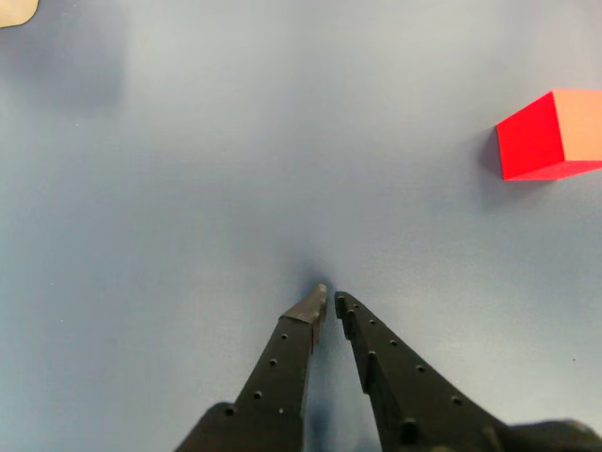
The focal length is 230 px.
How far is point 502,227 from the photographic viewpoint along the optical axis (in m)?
0.140

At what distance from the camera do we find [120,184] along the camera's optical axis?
0.155m

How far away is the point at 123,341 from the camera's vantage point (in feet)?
0.474

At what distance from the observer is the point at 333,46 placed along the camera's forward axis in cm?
15.9

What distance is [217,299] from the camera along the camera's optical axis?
0.144m

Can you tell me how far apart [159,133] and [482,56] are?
22.4cm

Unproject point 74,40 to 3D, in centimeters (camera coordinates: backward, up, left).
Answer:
(-16.7, 13.8, 16.4)

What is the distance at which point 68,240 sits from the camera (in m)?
0.153

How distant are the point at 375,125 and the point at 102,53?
203 mm

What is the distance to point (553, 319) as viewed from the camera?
0.133 metres

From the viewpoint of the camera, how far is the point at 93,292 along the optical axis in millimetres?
149

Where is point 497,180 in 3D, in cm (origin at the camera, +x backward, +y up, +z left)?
(-14.3, 2.8, -12.6)

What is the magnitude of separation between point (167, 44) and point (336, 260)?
0.191m

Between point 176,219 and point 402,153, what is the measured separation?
0.498 feet
